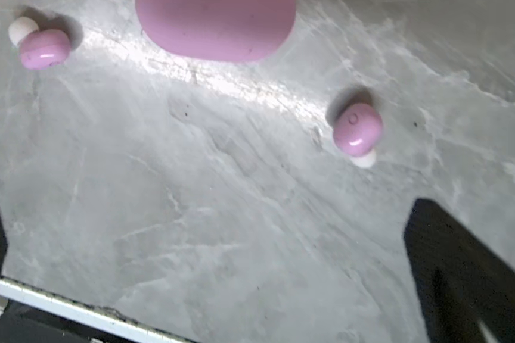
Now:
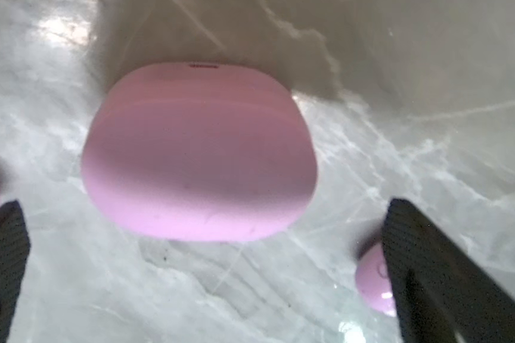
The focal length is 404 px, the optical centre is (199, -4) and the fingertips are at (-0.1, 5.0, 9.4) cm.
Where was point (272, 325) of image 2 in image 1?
[268, 184]
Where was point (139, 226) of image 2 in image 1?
[170, 42]
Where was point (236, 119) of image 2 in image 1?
out of view
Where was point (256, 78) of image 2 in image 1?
out of view
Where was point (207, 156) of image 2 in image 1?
out of view
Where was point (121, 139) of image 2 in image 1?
out of view
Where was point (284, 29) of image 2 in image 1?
out of view
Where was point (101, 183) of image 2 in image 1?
[146, 9]
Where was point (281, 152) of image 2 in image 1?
out of view
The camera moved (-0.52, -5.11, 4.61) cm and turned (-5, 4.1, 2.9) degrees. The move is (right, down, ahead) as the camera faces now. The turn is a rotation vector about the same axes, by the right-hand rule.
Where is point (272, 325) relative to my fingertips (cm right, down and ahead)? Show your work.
In image 1: (268, 184)
Lens distortion: small
With the camera's turn undone = (268, 184) rotated by (5, -4.1, -2.9) degrees = (245, 138)
Parallax in y = 138 - 325 = -187 px
Pixels from centre = 138 - (-4) = 142 px
Depth = (focal length * move down - pixels from centre * move ahead) / parallax = (404 * (-5.11) - 142 * 4.61) / (-187) = (-2064.44 - 654.62) / (-187) = -2719.06 / (-187) = 14.5 cm
Right of the camera ≈ 2.6 cm
Down from the camera ≈ 11.1 cm
Offset = (right, down, depth) - fingertips = (2.6, 11.1, 14.5) - (-0.1, 5.0, 9.4) = (2.7, 6.1, 5.1) cm
Between the fingers? no
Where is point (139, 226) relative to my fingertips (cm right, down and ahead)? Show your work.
In image 1: (170, 42)
Lens distortion: small
With the camera's turn undone = (170, 42) rotated by (5, -4.1, -2.9) degrees = (142, 9)
Parallax in y = 9 - 226 = -217 px
Pixels from centre = 9 - (-4) = 13 px
Depth = (focal length * move down - pixels from centre * move ahead) / parallax = (404 * (-5.11) - 13 * 4.61) / (-217) = (-2064.44 - 59.93) / (-217) = -2124.37 / (-217) = 9.8 cm
Right of the camera ≈ -1.5 cm
Down from the camera ≈ 5.2 cm
Offset = (right, down, depth) - fingertips = (-1.5, 5.2, 9.8) - (-0.1, 5.0, 9.4) = (-1.4, 0.2, 0.4) cm
Between the fingers? yes
